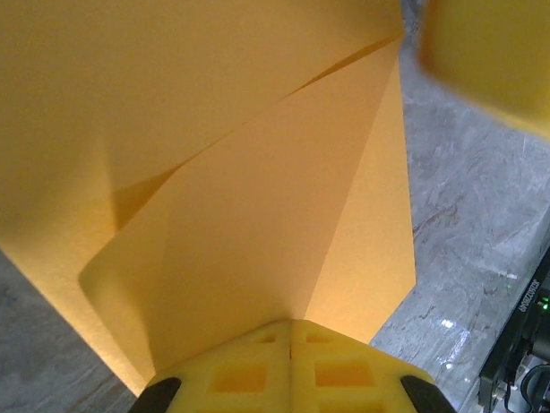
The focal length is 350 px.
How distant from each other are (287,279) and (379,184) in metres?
0.042

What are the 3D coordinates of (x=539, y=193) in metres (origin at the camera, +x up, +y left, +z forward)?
(0.010, -0.205, 0.265)

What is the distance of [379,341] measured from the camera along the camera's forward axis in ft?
0.443

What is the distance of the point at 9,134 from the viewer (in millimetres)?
45

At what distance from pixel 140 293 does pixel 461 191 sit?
0.467 feet

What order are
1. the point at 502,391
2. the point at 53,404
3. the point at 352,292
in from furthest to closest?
the point at 502,391 > the point at 352,292 > the point at 53,404

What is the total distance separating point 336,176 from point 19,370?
0.242 feet

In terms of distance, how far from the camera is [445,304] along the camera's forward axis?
0.178 meters

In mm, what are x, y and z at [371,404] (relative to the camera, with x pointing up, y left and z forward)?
(-33, -16, 57)

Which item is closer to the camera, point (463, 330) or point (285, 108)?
point (285, 108)

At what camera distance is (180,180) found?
62 mm

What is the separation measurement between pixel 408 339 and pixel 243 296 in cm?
10.8

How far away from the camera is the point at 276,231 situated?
3.19 inches

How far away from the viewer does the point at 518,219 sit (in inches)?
9.43

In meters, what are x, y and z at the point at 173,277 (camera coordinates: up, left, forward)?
(-0.013, 0.019, 0.066)

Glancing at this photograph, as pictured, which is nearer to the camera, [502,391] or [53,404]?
[53,404]

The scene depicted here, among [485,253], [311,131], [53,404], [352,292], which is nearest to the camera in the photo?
[53,404]

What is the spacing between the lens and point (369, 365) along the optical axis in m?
0.066

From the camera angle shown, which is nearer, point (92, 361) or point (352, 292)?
point (92, 361)

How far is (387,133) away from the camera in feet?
0.335

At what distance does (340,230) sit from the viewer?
0.321ft

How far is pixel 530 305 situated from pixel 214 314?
36.4 cm

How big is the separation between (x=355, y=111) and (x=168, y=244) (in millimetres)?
57
